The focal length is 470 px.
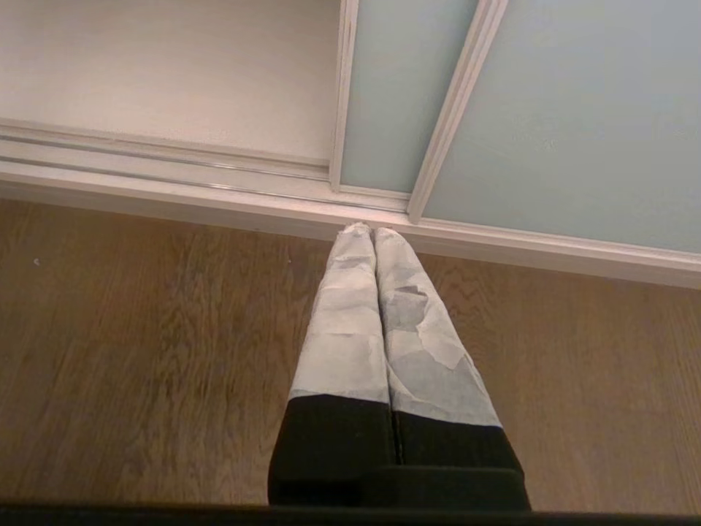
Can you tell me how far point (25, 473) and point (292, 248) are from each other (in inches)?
18.86

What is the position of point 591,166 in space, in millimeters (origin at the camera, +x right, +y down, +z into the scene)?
(294, -118, 590)

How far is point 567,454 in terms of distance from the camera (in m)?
0.675

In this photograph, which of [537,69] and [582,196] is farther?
[582,196]

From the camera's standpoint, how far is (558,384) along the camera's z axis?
0.716 m

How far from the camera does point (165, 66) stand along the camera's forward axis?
2.634ft

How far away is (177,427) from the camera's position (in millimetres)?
631

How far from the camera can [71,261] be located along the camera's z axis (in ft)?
2.350

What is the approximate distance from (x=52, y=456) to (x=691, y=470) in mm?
883

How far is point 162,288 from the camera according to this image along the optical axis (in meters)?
0.713

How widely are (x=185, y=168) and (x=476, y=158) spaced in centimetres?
43.8

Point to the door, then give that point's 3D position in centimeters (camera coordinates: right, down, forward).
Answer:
[623, 110], at (28.9, -16.1, 51.1)

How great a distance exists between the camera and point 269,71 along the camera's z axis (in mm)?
821

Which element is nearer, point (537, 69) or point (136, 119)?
point (537, 69)

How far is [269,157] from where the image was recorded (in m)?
0.750

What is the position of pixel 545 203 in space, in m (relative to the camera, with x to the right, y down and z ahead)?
(0.266, -0.082, 0.660)

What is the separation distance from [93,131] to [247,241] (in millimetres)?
303

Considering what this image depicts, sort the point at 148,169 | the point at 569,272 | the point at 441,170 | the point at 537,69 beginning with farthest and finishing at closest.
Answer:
the point at 569,272, the point at 148,169, the point at 441,170, the point at 537,69
